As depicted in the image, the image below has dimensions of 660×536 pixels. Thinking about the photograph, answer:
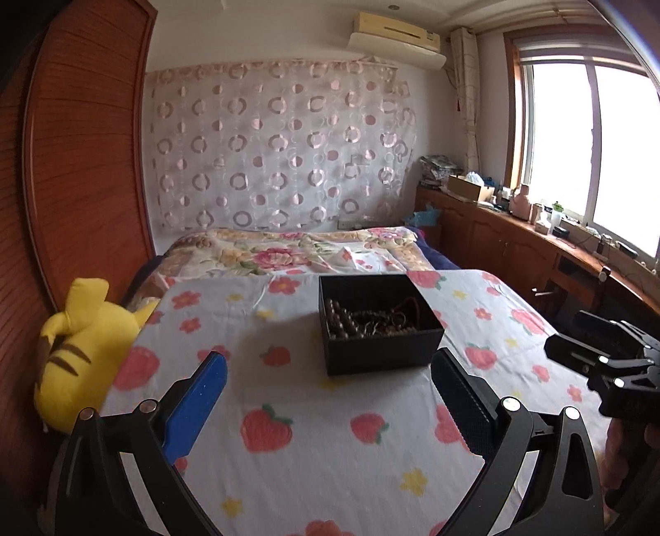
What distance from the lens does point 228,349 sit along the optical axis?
11.44 inches

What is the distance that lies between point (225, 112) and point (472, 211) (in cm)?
202.0

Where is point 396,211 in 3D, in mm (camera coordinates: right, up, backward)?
(606, 631, -2209)

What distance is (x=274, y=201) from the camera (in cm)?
201.5

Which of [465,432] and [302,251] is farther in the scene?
[302,251]

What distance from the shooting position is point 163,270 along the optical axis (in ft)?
3.058

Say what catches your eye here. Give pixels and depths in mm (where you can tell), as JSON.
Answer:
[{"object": "yellow plush toy", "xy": [83, 355]}, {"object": "strawberry-print sheet", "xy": [330, 454], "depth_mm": 184}]

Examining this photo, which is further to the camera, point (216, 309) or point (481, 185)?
point (481, 185)

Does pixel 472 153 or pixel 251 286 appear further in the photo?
pixel 472 153

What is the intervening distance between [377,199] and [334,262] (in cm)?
128.3

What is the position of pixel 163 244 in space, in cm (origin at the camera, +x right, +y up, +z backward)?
(-150.2, 32.6, -192.5)

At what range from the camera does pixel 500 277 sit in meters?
1.360

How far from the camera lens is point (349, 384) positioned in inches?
10.11

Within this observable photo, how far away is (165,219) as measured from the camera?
1.834 m

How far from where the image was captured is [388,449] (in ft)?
0.615

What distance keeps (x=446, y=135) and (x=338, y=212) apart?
1340 millimetres

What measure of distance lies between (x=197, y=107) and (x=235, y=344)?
209.1 centimetres

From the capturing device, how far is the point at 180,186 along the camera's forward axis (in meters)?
1.748
